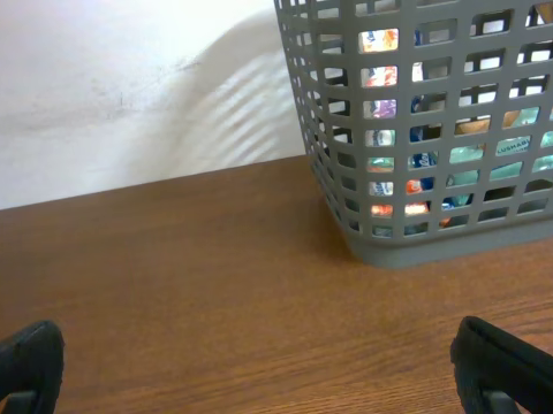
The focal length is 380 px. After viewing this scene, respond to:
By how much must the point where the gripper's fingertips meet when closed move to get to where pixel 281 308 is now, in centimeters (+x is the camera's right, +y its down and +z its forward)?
(0.7, 5.8, 24.4)

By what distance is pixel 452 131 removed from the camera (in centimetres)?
27.4

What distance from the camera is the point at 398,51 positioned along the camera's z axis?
0.774 feet

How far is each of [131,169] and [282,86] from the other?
277 mm

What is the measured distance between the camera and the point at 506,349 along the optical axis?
0.078 meters

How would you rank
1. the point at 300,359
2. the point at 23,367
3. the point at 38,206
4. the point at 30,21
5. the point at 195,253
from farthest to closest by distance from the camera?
the point at 38,206 → the point at 30,21 → the point at 195,253 → the point at 300,359 → the point at 23,367

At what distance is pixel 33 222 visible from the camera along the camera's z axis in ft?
1.812

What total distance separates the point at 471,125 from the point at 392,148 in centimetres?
6.6

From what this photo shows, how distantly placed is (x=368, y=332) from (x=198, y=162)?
1.352ft

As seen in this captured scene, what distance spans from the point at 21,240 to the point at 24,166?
0.138 m

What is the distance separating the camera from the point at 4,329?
0.361m

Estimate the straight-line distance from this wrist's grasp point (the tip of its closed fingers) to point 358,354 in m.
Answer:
0.218

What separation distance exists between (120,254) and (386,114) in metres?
0.344

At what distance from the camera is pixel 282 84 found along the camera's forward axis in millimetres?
570

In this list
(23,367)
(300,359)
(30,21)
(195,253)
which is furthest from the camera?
(30,21)

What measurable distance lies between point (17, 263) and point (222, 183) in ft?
0.953

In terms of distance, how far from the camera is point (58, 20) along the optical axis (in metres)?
0.491

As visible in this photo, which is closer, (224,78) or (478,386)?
(478,386)

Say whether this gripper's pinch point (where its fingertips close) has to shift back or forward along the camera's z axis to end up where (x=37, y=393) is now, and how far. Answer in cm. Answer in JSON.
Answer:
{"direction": "back", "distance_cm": 2.4}

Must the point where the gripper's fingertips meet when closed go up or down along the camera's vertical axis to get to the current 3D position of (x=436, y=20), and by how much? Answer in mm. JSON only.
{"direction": "up", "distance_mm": 148}

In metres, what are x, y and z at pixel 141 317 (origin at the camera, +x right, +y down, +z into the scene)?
(-0.129, 0.106, 0.352)

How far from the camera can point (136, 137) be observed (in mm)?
581

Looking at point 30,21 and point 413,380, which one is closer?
point 413,380

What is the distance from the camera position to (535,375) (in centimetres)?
6.9

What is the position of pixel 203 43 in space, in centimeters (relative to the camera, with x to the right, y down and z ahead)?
(-10.4, -23.2, 52.7)

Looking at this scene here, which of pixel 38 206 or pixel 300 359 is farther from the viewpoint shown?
pixel 38 206

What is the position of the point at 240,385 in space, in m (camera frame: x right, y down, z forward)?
(-0.027, 0.134, 0.278)
